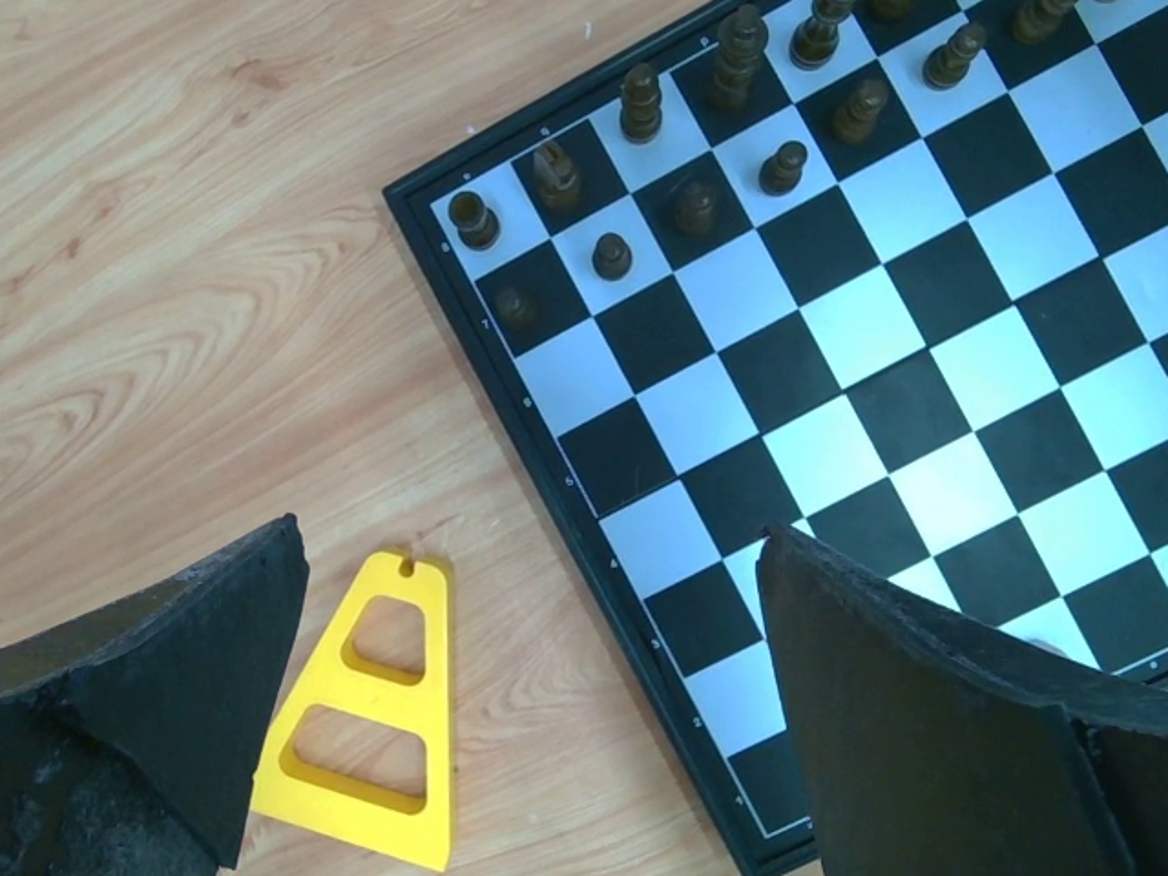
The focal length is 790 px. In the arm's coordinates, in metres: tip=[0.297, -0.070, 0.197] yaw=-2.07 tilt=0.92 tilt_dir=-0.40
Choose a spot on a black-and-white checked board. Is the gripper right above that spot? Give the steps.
Black-and-white checked board: pixel (951, 365)
Spot straight below the gripper: (582, 499)
Error right in the image ≈ 0.140 m
Error up in the image ≈ 0.054 m
Image right, in the arm's axes = (cos(yaw), sin(yaw)) = (cos(-2.07), sin(-2.07)) = (-0.479, -0.878)
Image up, in the arm's axes = (-sin(yaw), cos(yaw)) = (0.878, -0.479)
Move = error right * image right + error up * image up = 0.140 * (-0.479, -0.878) + 0.054 * (0.878, -0.479) = (-0.020, -0.149) m
New position = tip + move = (0.297, -0.070) + (-0.020, -0.149) = (0.277, -0.219) m
Distance to move = sqrt((-0.020)^2 + (-0.149)^2) = 0.150 m
Lined up (within 0.02 m)? 0.150 >= 0.02, so no
